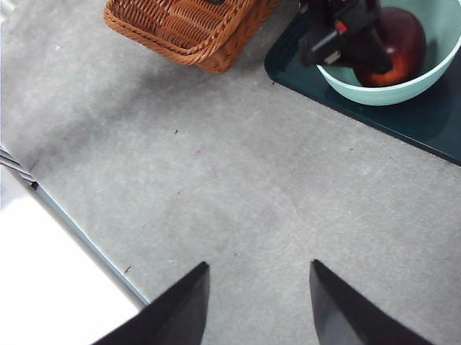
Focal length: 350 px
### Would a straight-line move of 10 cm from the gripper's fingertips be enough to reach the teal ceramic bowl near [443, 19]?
no

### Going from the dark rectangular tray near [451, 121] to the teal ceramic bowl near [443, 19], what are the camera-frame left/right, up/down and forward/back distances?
left 1.0 cm, up 8.3 cm, back 0.7 cm

